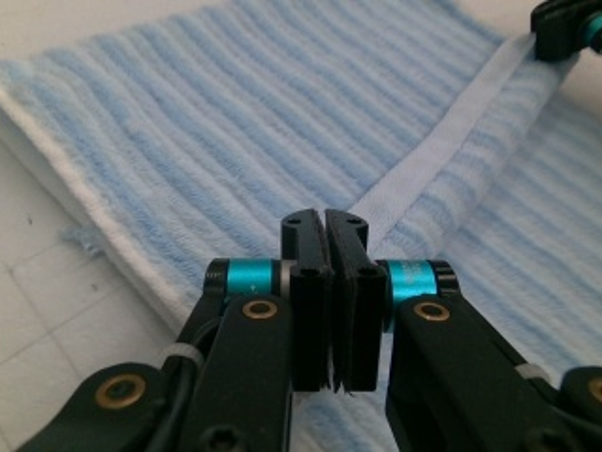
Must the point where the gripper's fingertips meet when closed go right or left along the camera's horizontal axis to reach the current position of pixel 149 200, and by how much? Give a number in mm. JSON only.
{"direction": "left", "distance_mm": 56}

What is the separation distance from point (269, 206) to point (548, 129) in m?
0.174

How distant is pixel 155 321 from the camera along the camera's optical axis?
116mm

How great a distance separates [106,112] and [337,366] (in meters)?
0.129

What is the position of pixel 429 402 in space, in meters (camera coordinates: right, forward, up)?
(0.019, 0.061, -0.026)

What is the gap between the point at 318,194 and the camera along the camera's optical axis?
15.9cm

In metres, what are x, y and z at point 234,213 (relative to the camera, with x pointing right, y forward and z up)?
(-0.024, 0.144, 0.004)

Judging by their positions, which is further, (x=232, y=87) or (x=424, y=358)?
(x=232, y=87)

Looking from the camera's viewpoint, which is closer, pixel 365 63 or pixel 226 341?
pixel 226 341

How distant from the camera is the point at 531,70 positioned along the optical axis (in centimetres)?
23.1

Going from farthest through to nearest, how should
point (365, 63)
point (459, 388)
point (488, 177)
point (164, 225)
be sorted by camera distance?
point (365, 63), point (488, 177), point (164, 225), point (459, 388)

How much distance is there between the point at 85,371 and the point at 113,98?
106mm

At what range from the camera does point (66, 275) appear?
0.382ft

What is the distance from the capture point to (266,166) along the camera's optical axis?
0.161 m

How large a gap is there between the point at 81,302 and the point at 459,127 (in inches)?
6.97

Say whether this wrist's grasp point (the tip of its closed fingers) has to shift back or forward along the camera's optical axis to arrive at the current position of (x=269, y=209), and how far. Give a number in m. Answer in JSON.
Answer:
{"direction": "forward", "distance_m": 0.035}

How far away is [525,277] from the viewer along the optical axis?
0.537 feet

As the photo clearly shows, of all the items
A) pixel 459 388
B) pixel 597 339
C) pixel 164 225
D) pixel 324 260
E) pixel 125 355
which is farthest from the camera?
pixel 597 339

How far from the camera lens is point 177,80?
0.577 ft

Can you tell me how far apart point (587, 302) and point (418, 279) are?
0.125 metres

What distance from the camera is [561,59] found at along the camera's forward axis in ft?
0.768

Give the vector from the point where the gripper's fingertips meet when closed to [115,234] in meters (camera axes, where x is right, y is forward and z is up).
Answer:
(-0.062, 0.011, 0.005)

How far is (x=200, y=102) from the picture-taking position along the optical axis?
172 mm

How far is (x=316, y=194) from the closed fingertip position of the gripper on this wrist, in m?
0.049

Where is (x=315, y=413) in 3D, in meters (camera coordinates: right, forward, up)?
(0.003, 0.094, -0.043)

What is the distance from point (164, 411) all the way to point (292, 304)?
0.031 m
